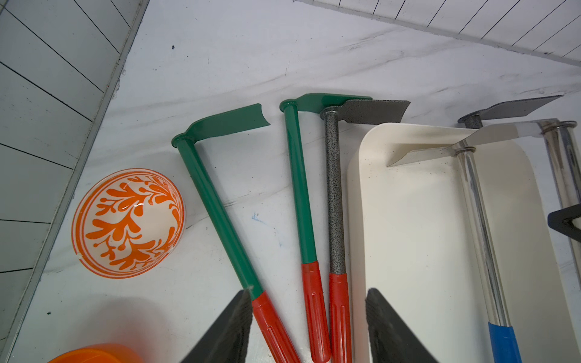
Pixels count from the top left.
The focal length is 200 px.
fingertip-to-speckled grey hoe at 335,195 lateral offset:
5.3 centimeters to the right.
the patterned bowl at 129,222 from gripper fingertips:
27.1 centimeters.
sensor-to-speckled grey hoe at 335,195 distance:
29.6 centimeters.
